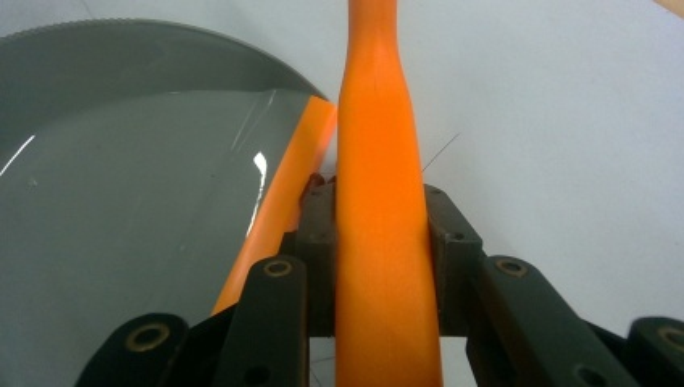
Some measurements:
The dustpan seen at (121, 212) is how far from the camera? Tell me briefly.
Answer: I'd estimate 15.5 cm.
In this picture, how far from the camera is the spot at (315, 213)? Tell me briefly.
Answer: Somewhere near 9.2 cm.
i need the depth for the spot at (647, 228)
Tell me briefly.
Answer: Close to 15.7 cm.
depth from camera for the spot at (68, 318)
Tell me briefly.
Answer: Close to 13.6 cm.
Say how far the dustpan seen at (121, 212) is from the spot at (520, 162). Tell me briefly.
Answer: Approximately 18.7 cm.
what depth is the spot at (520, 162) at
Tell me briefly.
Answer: Around 17.0 cm.
